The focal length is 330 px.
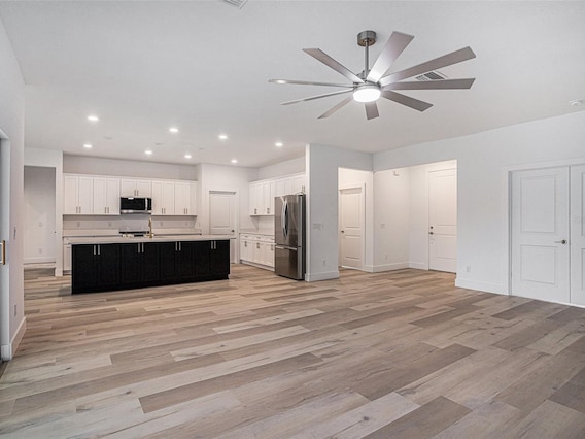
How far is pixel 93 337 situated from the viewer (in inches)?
133

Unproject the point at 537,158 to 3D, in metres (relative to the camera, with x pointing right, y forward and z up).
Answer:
(3.65, 5.14, 0.92)

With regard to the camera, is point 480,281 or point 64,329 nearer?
point 64,329

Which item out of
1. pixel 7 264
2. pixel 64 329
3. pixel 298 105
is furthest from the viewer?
pixel 298 105

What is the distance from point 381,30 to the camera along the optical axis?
2.64 meters

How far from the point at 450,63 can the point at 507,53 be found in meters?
1.25

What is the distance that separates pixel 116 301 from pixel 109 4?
3948 mm

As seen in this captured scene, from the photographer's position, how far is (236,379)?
8.36 ft

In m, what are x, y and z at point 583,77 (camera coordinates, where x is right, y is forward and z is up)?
(3.04, 3.61, 1.48)

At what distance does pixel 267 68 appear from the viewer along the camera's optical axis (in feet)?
10.8

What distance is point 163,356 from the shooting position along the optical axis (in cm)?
296

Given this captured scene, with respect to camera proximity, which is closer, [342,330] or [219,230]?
[342,330]

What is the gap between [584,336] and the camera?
11.9 feet

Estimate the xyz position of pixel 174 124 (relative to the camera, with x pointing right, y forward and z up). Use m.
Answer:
(-1.87, 5.22, 1.51)

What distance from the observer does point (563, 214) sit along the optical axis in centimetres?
497

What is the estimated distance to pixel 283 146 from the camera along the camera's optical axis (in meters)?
6.93

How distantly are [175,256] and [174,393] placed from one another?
409 cm

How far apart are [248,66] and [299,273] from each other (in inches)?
168

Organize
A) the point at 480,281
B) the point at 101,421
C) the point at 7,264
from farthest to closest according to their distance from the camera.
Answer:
the point at 480,281 → the point at 7,264 → the point at 101,421

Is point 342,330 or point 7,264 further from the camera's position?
point 342,330

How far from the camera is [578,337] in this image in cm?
360

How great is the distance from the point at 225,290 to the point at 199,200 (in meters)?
3.81

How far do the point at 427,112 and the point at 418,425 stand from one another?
400cm
